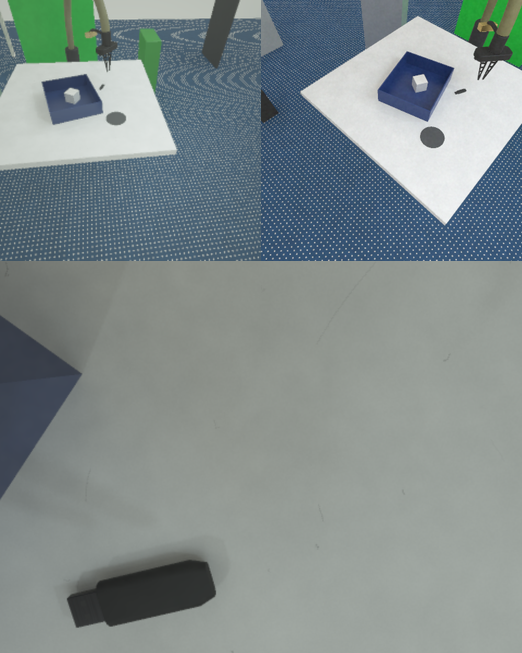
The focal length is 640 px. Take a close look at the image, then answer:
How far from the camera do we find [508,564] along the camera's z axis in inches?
9.07

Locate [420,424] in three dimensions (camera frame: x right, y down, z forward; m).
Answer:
(0.056, -0.012, 0.224)

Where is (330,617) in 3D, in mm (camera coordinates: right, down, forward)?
(26, 60, 239)

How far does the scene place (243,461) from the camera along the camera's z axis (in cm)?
23.1

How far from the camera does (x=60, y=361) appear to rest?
22.6 cm

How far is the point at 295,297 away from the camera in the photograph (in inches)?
8.68

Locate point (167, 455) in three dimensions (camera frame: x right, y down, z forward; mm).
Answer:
(-34, -1, 233)

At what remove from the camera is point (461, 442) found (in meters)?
0.22

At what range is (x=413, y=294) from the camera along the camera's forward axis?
0.713ft

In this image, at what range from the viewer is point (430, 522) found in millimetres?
230

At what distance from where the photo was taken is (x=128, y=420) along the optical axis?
9.13 inches

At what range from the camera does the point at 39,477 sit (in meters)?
0.24

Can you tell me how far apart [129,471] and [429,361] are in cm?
11.3
